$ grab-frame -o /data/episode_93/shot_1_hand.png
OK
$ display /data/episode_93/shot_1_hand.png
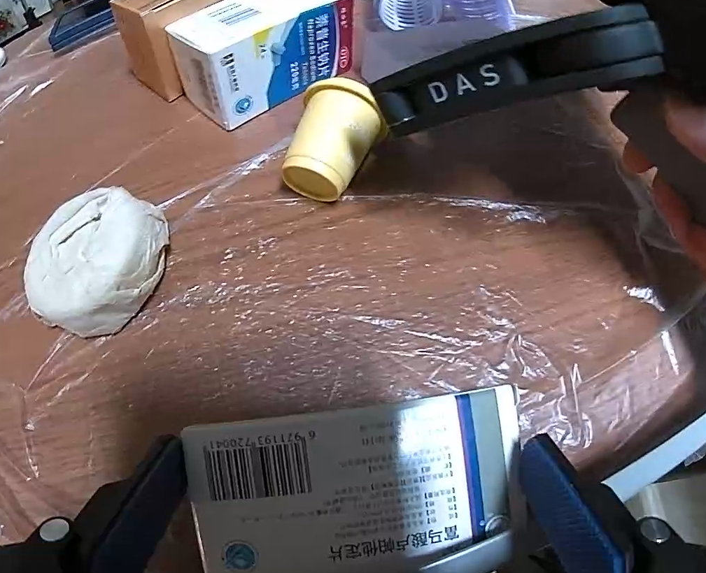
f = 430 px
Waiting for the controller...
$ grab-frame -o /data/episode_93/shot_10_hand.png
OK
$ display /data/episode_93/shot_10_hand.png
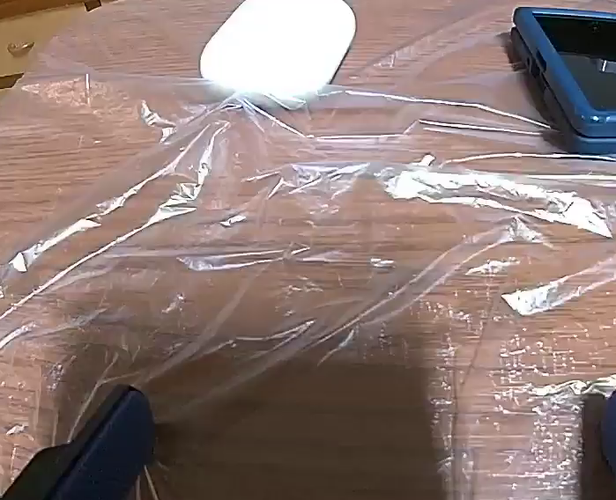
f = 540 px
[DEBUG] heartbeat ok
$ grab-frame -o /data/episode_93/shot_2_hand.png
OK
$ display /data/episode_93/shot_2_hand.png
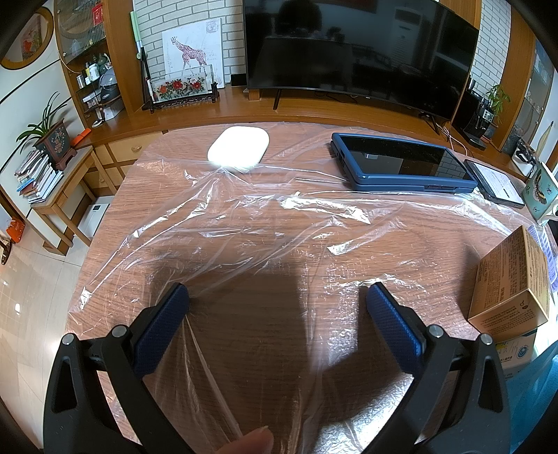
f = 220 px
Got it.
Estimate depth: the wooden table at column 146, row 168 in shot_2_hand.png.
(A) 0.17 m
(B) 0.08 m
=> (A)
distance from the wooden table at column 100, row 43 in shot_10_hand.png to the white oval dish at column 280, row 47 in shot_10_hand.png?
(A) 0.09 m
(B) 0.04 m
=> (A)
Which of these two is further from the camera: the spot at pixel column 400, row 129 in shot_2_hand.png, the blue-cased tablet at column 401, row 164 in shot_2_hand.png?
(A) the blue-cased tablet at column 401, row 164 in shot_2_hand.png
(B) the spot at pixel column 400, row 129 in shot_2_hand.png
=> (B)
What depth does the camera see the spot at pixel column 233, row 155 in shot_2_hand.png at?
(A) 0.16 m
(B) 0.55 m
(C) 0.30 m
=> (A)
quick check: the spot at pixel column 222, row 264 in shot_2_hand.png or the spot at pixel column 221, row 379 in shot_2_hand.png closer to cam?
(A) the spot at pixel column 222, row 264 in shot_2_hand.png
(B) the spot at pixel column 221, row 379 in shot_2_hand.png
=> (B)
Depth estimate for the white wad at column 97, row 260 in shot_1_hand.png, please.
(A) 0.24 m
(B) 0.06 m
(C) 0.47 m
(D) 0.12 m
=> (D)
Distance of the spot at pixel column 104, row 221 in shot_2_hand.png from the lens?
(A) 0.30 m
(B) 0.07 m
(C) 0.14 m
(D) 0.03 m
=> (C)
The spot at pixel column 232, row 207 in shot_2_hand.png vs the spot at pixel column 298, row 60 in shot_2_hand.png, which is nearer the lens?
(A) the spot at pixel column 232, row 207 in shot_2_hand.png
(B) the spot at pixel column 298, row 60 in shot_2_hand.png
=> (A)
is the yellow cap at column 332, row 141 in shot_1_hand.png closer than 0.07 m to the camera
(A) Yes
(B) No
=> (B)
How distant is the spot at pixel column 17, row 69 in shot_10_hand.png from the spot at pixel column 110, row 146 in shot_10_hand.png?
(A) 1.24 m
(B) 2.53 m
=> (A)
